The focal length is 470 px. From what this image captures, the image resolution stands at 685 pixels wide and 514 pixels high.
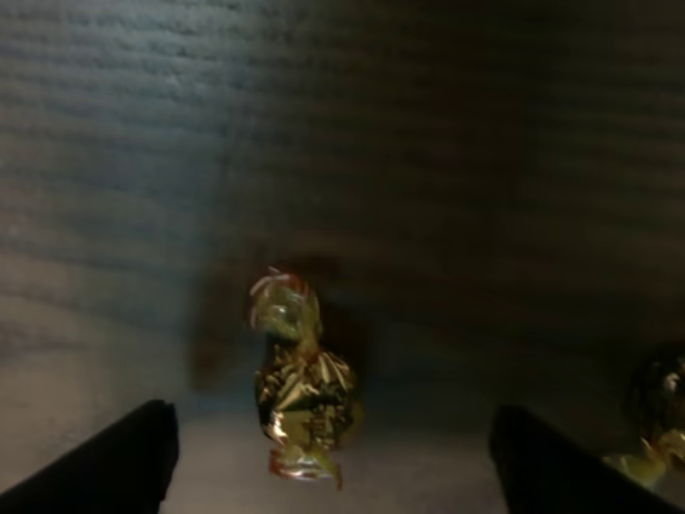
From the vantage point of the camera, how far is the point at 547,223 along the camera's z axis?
9.0cm

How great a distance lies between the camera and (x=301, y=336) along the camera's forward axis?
0.310 feet

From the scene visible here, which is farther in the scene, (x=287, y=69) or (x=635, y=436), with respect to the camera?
(x=635, y=436)

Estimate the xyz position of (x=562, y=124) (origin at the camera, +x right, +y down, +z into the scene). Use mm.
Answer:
(38, -23, 81)

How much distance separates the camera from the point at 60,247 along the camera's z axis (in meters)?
0.095

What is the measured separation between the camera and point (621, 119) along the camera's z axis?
0.264 ft

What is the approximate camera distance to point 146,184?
0.089 meters

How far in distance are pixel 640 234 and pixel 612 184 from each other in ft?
0.042

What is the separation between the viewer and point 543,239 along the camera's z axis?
0.091 metres

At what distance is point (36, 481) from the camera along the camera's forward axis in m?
0.061

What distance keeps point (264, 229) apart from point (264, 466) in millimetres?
69

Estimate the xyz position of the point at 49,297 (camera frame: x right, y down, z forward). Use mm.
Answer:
(-64, 9, 100)

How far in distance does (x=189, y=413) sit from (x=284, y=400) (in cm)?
3.6

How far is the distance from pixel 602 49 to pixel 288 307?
0.071 meters

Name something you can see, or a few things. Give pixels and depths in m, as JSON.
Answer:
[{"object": "gold-wrapped candy", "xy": [303, 389], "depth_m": 0.093}]

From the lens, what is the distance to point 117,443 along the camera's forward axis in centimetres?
7.3
